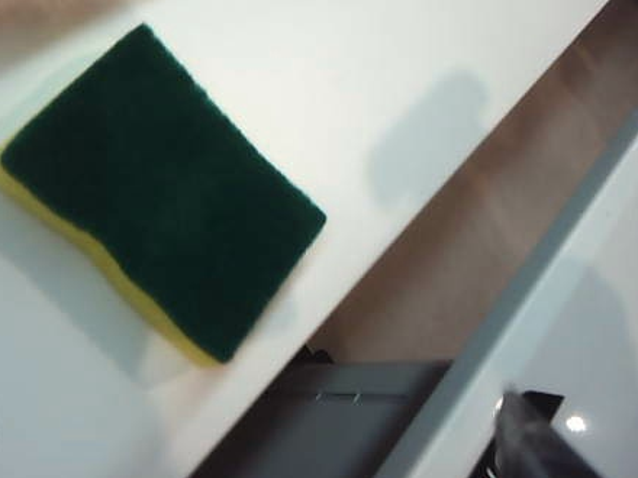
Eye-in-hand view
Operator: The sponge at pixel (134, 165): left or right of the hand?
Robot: left
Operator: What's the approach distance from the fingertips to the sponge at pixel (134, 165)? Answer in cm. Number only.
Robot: 12.4
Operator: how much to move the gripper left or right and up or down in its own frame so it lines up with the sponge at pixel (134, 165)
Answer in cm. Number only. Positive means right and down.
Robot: [-4.9, 3.1]
